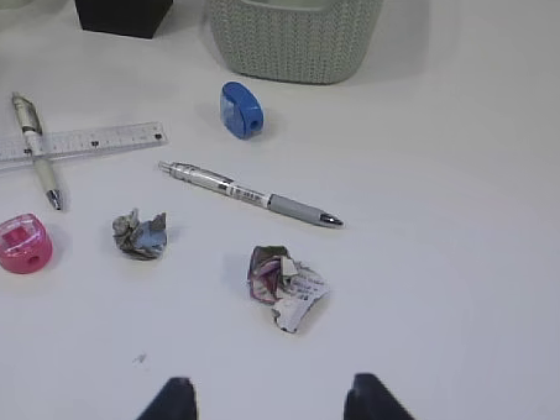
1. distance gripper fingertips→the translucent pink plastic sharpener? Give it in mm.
337
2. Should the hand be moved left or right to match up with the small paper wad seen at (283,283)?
right
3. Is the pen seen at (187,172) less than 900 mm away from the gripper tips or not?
yes
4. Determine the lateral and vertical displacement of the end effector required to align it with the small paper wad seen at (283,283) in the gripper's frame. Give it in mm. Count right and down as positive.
15, 98
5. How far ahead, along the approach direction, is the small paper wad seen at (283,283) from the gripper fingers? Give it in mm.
249
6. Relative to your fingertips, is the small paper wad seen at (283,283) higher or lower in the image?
higher
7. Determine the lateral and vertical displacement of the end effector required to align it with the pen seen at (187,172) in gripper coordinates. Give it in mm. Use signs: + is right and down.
-54, 53
